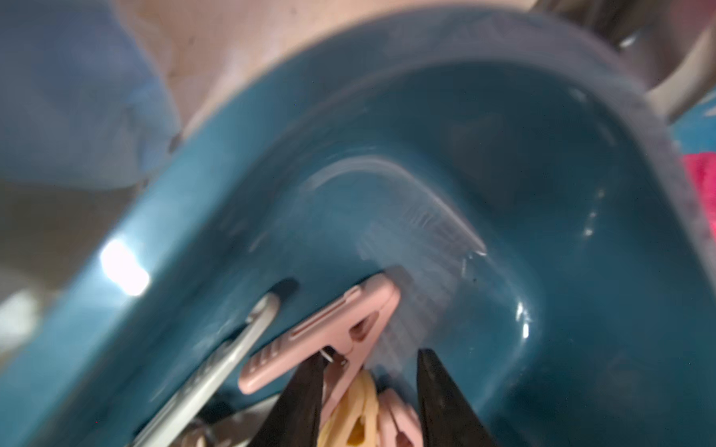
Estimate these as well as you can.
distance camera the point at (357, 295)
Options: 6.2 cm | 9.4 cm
9.4 cm
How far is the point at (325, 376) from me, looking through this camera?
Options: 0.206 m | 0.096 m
0.096 m
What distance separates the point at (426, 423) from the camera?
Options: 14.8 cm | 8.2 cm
8.2 cm
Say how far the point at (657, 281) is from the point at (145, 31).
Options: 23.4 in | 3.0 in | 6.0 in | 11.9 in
6.0 in
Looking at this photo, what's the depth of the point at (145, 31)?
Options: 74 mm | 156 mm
74 mm
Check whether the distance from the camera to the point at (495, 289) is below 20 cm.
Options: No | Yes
Yes
